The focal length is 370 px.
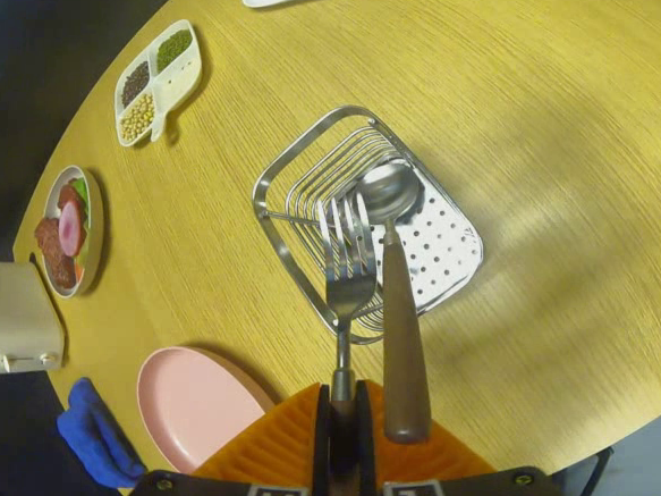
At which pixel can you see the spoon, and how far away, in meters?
(391, 194), 0.229 meters

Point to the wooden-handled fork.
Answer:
(348,274)

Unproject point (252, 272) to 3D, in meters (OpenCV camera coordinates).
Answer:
(-0.065, 0.024, 0.302)

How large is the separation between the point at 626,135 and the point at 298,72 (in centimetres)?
26.6

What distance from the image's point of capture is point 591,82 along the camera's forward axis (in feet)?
0.60

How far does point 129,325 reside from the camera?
0.38 meters

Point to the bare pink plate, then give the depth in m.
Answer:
(194, 404), 0.322 m

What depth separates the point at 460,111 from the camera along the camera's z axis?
0.23 meters

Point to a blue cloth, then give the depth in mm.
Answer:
(96, 433), 375 mm

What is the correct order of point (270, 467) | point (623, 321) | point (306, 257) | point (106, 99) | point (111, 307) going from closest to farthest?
point (270, 467) → point (623, 321) → point (306, 257) → point (111, 307) → point (106, 99)

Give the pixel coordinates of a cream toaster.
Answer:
[11, 313]

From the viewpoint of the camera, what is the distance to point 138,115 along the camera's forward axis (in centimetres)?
37.3

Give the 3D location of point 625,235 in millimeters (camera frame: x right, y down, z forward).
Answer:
(184, -8, 179)

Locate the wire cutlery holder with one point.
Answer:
(289,160)

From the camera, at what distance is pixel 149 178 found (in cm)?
37.4

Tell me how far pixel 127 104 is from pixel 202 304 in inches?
12.35

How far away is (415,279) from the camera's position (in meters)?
0.23

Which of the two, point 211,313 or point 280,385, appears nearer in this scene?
point 280,385

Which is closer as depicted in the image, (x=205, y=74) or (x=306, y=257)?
(x=306, y=257)

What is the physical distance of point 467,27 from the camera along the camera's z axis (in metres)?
0.22

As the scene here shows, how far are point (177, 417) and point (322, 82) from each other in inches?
15.66

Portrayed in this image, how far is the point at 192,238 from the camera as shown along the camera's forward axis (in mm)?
337

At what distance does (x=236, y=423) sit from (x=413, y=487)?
28.6 centimetres
